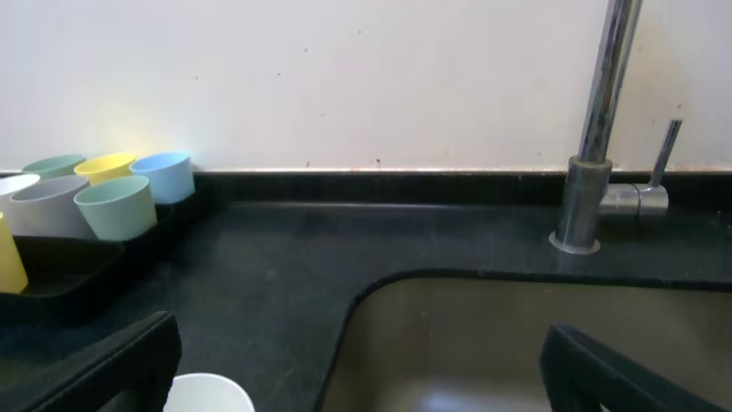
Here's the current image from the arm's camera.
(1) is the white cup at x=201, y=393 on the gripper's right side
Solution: no
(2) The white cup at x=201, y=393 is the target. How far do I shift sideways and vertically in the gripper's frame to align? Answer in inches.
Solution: Shift 3.3in to the left and 3.8in down.
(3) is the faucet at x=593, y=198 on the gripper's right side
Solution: yes
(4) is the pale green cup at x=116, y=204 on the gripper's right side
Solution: no
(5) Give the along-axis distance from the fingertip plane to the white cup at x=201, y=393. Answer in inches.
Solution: About 1.8in.
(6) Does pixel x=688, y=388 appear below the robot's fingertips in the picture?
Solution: Yes.
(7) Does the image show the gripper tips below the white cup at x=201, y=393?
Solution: No.
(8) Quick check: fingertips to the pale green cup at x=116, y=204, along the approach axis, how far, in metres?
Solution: Looks like 0.272m.
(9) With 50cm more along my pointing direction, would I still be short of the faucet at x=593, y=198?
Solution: no
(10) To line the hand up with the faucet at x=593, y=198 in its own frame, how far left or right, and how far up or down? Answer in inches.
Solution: Go 8.5in to the right and 3.4in down.
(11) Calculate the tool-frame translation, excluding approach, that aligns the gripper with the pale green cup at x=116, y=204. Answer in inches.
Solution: Shift 10.6in to the left and 4.3in down.
